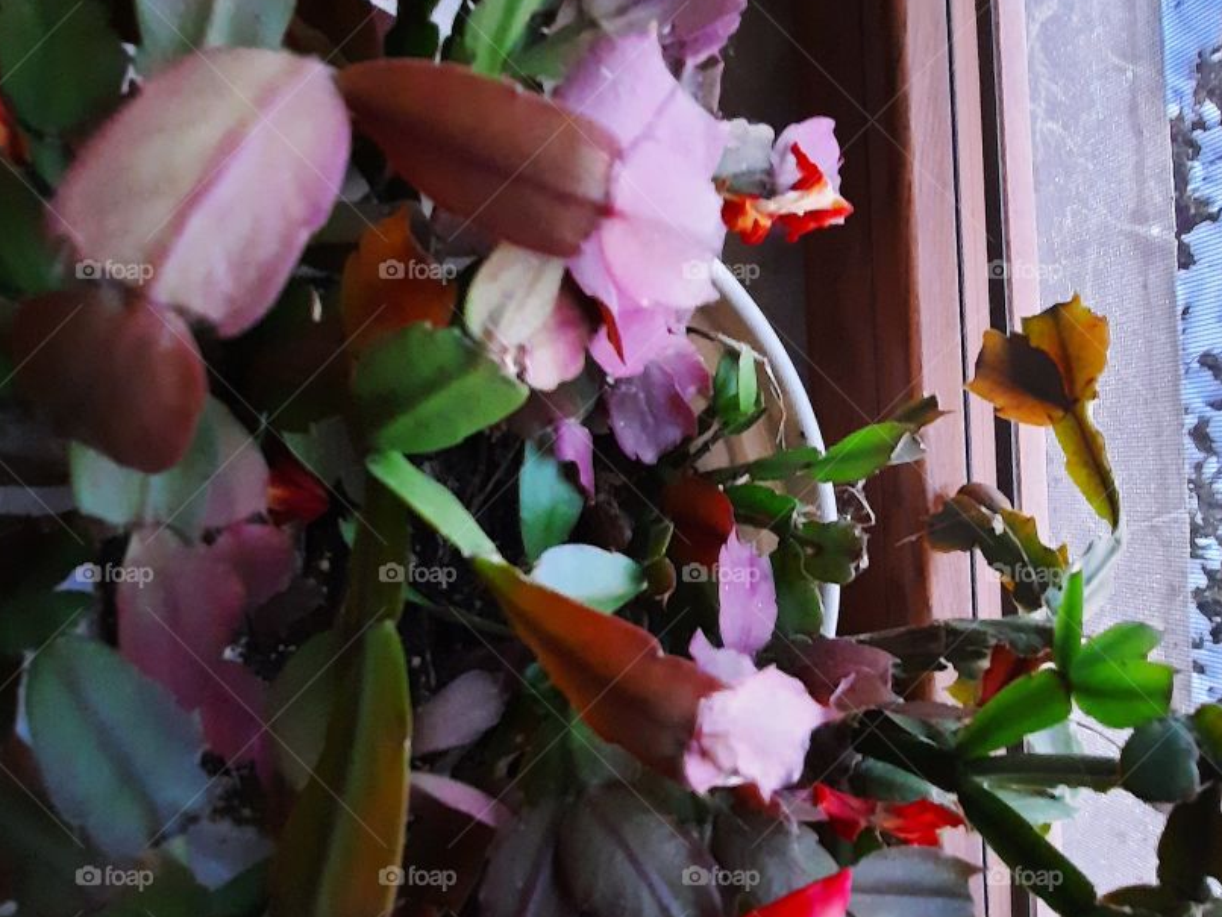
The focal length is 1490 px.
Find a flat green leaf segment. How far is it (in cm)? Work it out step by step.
Pixel: (109, 746)
Edge pixels: (53, 641), (158, 835)
Size in the image = √((158 − 53)² + (835 − 641)²) = 221 px
True size ≈ 3.7 cm
Depth = focal length × true size ÷ size in the image = 1490 × 3.7 ÷ 221 = 24.9 cm
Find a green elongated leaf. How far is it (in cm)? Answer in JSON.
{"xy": [350, 802], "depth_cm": 23.2}
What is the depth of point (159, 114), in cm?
20.7
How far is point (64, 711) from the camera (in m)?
0.247
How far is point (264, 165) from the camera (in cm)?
20.9
